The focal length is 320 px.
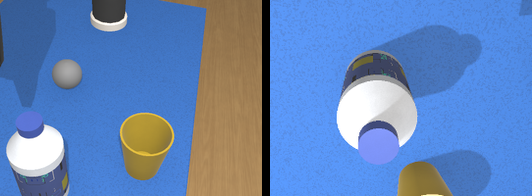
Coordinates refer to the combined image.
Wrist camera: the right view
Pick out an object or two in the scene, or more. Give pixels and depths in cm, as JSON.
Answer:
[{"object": "bottle", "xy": [376, 107], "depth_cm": 24.4}]

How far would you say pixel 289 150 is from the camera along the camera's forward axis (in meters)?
0.395

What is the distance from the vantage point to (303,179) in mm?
413

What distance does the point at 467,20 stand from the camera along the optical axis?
36.0 cm

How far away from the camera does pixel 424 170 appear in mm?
391

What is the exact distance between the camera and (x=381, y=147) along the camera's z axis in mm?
227
